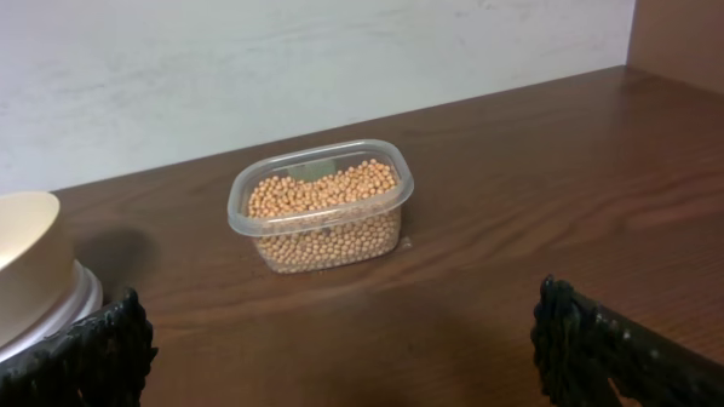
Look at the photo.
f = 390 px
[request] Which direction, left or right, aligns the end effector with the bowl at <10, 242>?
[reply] Left.
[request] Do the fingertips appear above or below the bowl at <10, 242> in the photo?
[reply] Below.
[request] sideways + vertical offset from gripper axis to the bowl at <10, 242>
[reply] Left by 300 millimetres and down by 125 millimetres.
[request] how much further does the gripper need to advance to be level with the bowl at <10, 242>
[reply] About 231 millimetres.
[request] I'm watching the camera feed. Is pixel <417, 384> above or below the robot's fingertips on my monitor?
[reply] Below.
